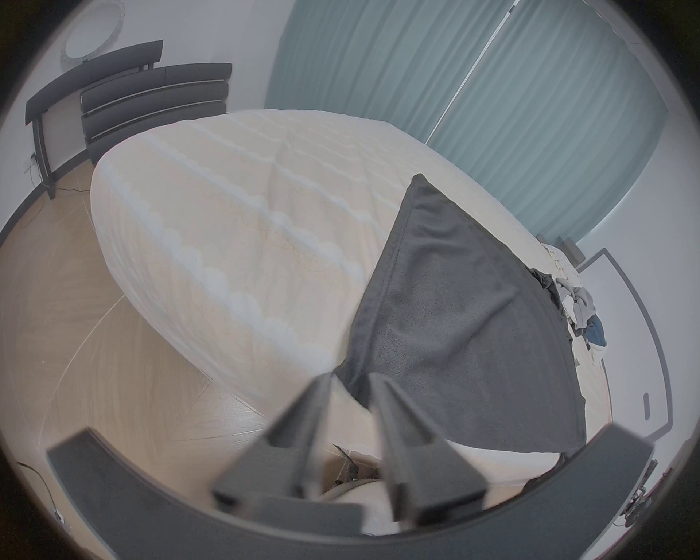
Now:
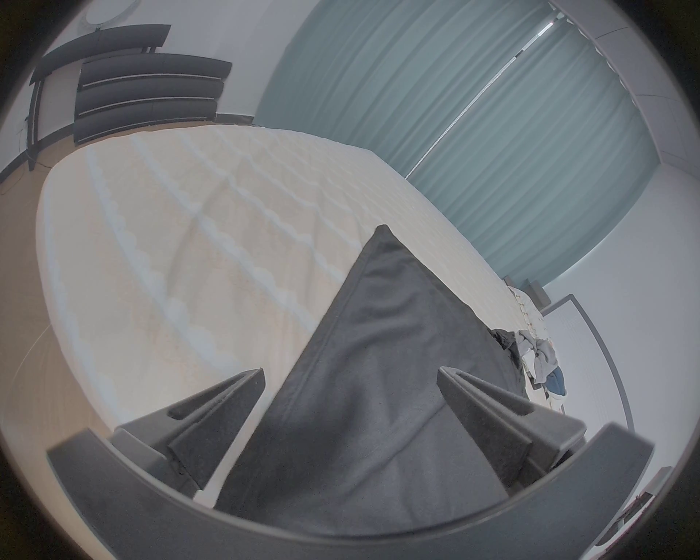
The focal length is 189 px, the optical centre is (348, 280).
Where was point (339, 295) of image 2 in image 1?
[399, 218]
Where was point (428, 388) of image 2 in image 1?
[484, 292]
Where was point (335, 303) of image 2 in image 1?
[397, 222]
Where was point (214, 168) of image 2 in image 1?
[269, 137]
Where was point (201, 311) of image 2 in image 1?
[299, 219]
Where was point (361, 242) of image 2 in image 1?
[403, 186]
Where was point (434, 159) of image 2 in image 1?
[449, 123]
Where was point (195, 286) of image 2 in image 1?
[290, 205]
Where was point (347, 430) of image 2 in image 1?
[431, 307]
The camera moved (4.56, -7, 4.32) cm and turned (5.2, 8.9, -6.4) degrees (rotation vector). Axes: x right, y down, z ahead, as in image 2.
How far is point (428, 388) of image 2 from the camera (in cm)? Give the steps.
In image 1: (484, 292)
Lens distortion: too large to triangulate
Depth ≈ 19.0 cm
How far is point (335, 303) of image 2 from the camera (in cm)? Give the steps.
In image 1: (397, 222)
Lens distortion: small
Without the rotation = (397, 222) rotated by (-5.2, -8.9, 6.4) degrees = (371, 246)
Parallax in y = 246 - 303 = -57 px
Pixels from centre = 246 - 280 = -34 px
Depth = (focal length · move down - pixels from centre · move ahead) / parallax = (189 · (-7) - (-34) · 4.32) / (-57) = (-1323 - (-146.88)) / (-57) = -1176.12 / (-57) = 20.6 cm
